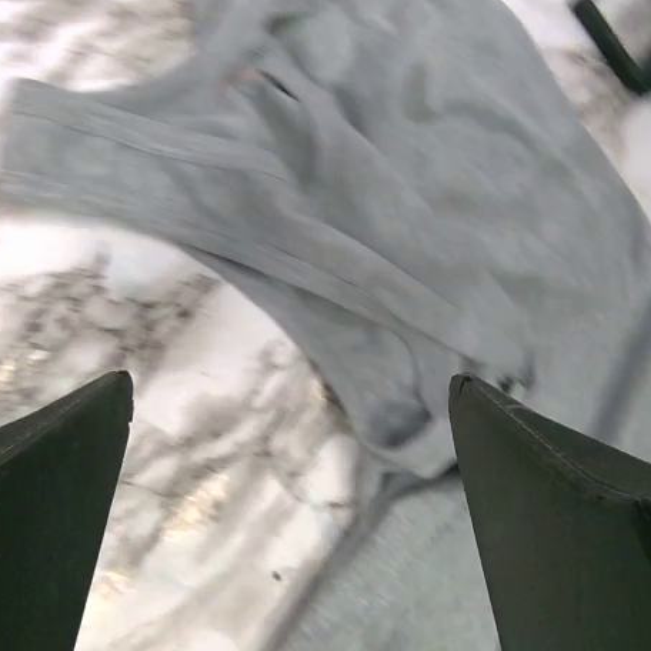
Relative to where the hand is now, is the clothing left or right?

right

How far ahead along the tool axis is the clothing from the TCP (millimetres)? Just the number.

156

